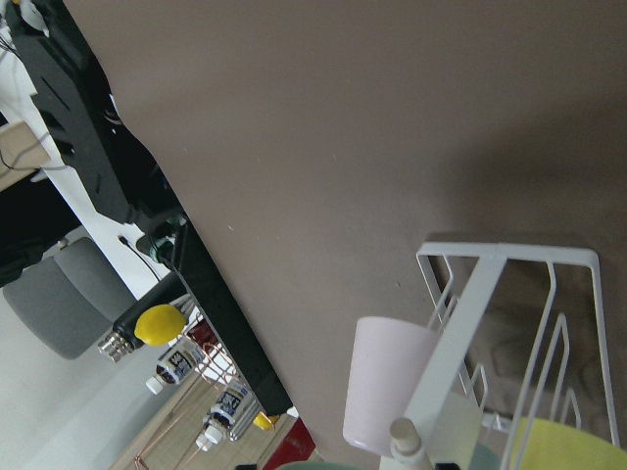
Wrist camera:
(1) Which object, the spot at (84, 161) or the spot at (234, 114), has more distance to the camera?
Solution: spot at (84, 161)
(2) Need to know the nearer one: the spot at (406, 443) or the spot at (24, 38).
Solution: spot at (406, 443)
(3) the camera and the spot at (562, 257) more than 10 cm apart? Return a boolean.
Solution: true
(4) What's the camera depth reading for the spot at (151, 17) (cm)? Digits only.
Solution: 40
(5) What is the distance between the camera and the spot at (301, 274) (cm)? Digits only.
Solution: 53
